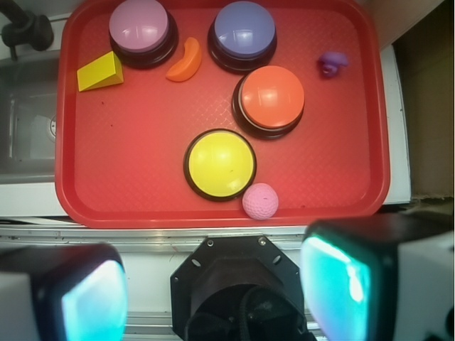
- Quick check: width of the pink ball seen at [259, 200]? Answer in a sentence.
- From the image, the width of the pink ball seen at [259, 200] is estimated at 4.1 centimetres.
- How far should the jaws open to grab the yellow button seen at [220, 164]? Answer in a sentence.
- The estimated width of the yellow button seen at [220, 164] is 8.2 centimetres.
- How wide must the gripper open to fit around the yellow wedge seen at [99, 72]? Answer in a sentence.
- The physical width of the yellow wedge seen at [99, 72] comes out to 3.4 centimetres.
- Now find how far the yellow button seen at [220, 164] is from the pink button seen at [140, 26]. Reply in plain English.
- Straight-line distance, the pink button seen at [140, 26] to the yellow button seen at [220, 164]: 18.1 centimetres.
